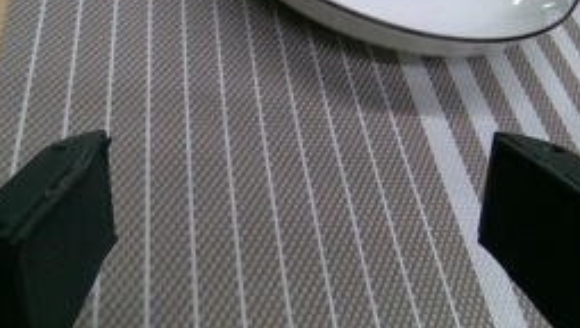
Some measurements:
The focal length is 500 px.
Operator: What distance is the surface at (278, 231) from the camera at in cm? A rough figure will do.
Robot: Looks like 15 cm.
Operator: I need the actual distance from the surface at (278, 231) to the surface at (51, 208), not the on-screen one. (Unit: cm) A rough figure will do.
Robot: My estimate is 9 cm.
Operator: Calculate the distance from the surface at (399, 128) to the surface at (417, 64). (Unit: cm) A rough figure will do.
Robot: Estimated: 4 cm.
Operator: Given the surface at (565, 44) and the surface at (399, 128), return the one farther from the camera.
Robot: Looks like the surface at (565, 44).
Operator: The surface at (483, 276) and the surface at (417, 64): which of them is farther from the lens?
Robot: The surface at (417, 64) is further away.
